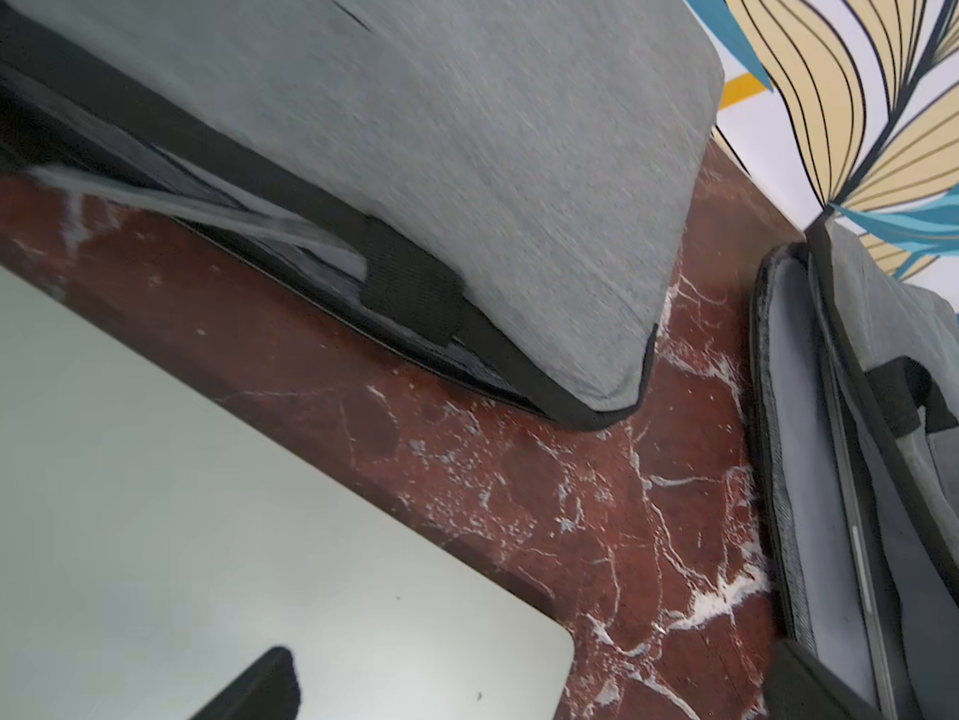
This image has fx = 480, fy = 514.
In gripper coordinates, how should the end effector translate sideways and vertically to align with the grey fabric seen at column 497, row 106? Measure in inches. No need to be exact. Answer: 1 left / 4 up
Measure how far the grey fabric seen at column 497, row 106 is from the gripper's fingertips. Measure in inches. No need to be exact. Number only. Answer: 8
